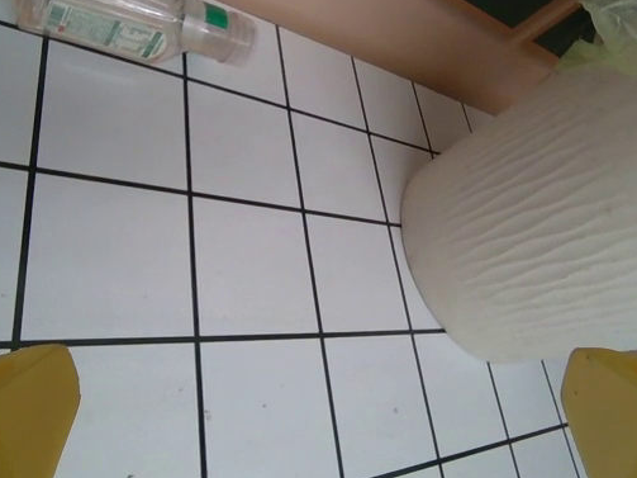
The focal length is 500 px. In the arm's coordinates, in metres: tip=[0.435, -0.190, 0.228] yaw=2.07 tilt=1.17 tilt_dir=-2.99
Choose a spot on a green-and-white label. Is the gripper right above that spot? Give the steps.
Green-and-white label: at (94, 28)
Going straight down, the gripper lands at: (36, 458)
Offset right in the picture ≈ -0.043 m (measured parallel to the ground, though from here the point appears right of the landing spot)
Offset up in the picture ≈ 0.245 m
Picture right, in the arm's axes = (cos(yaw), sin(yaw)) = (cos(2.07), sin(2.07)) = (-0.479, 0.878)
Picture up, in the arm's axes = (-sin(yaw), cos(yaw)) = (-0.878, -0.479)
Move = offset right × picture right + offset up × picture up = -0.043 × (-0.479, 0.878) + 0.245 × (-0.878, -0.479) = (-0.195, -0.155) m
Goal = tip + move = (0.435, -0.190) + (-0.195, -0.155) = (0.240, -0.345) m
Distance to move = √((-0.195)² + (-0.155)²) = 0.249 m
Lined up (within 0.02 m)? 0.249 ≥ 0.02, so no
